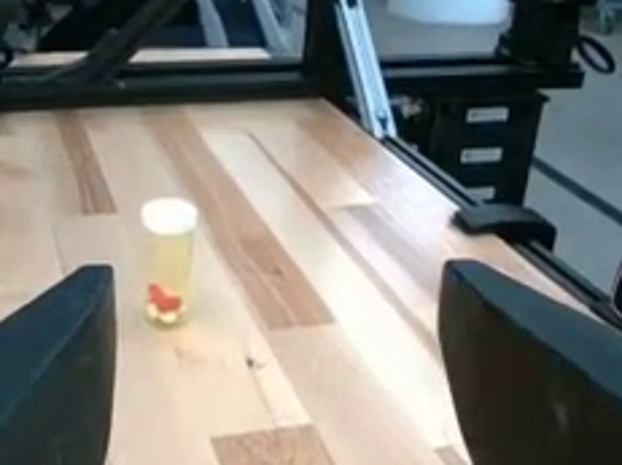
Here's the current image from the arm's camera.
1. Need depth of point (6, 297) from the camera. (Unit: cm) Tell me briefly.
Estimated at 45.3 cm.
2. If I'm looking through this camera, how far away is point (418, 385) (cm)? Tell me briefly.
About 42.1 cm from the camera.
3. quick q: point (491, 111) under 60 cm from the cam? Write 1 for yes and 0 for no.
0
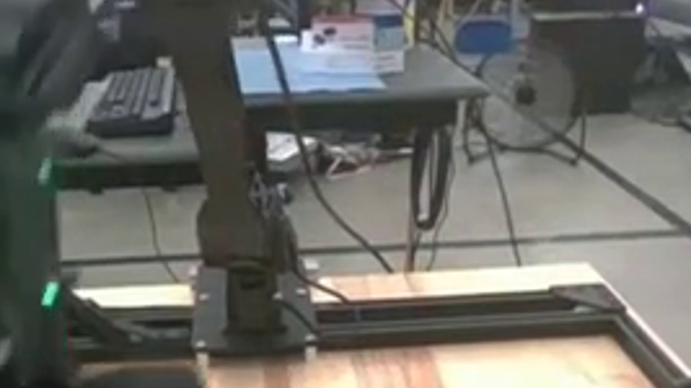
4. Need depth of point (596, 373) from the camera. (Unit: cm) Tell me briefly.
Estimated at 79.6 cm.
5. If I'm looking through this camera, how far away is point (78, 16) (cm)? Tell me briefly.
About 40.1 cm from the camera.
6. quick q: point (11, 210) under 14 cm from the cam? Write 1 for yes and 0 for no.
0
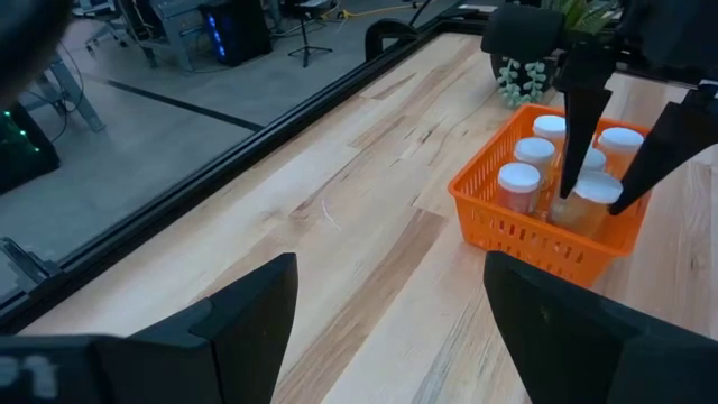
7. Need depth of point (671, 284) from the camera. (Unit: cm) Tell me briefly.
Estimated at 24.2 cm.
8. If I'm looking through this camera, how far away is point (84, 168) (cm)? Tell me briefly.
About 219.8 cm from the camera.
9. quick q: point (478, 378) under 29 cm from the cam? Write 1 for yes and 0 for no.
1
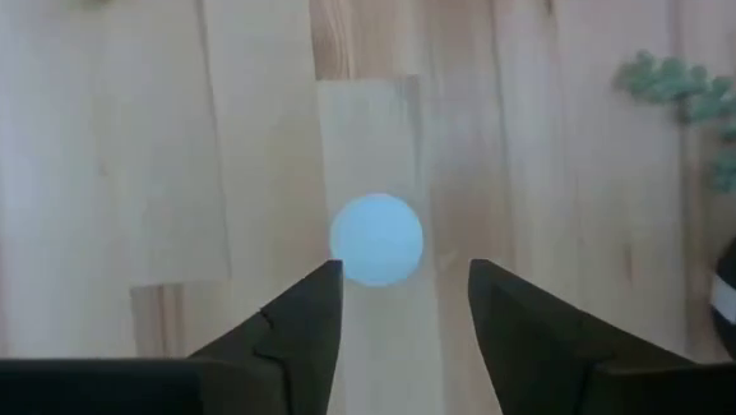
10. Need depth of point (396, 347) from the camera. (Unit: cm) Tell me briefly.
Estimated at 17.9 cm.
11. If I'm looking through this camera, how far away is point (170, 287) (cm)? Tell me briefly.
About 17.6 cm from the camera.
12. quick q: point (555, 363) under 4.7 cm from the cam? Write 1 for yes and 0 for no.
0
